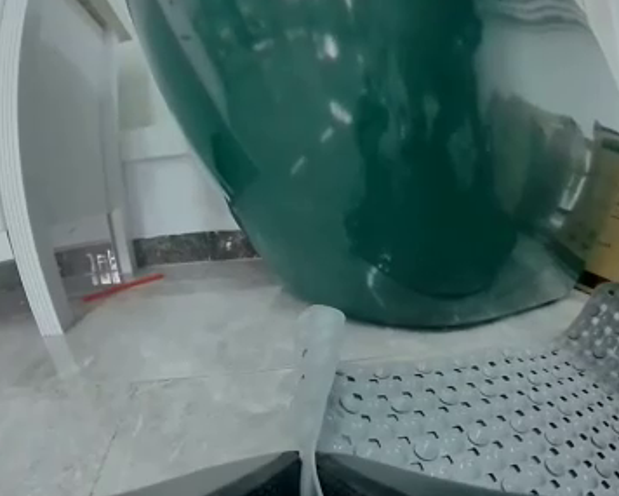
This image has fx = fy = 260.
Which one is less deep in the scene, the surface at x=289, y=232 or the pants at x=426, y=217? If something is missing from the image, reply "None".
None
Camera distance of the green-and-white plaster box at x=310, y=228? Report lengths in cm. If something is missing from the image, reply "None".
None
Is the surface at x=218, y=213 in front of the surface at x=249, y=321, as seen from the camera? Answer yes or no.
no
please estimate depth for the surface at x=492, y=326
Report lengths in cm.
40.0 cm
